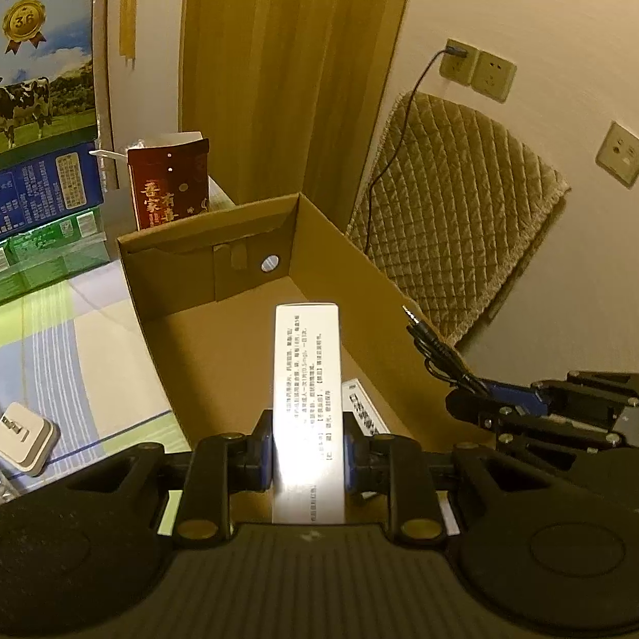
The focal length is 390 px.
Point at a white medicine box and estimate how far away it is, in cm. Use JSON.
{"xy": [307, 390], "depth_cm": 13.4}
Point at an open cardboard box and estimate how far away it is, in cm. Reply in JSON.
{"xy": [194, 241], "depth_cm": 36.0}
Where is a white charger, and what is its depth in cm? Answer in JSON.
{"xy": [22, 437], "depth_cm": 26.3}
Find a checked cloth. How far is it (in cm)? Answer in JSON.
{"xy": [61, 349], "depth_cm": 36.0}
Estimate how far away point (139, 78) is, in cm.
62.9
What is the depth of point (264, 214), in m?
0.385
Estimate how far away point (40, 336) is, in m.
0.362
